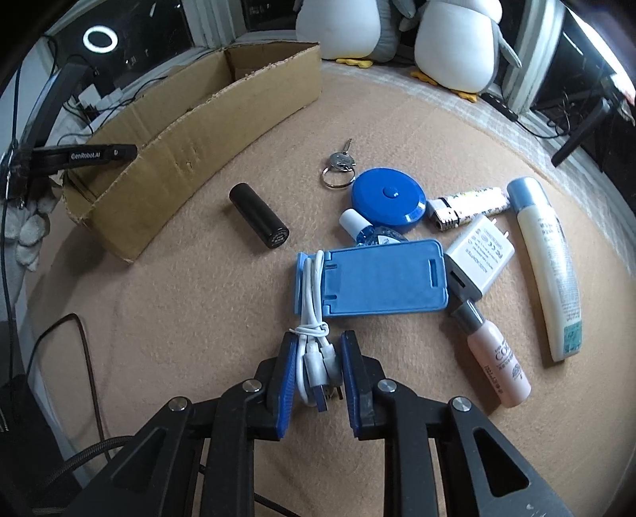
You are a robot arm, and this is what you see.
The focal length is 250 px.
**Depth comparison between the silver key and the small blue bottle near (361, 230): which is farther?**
The silver key.

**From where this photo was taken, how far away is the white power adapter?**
11.6cm.

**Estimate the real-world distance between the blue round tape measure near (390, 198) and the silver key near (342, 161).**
5.5cm.

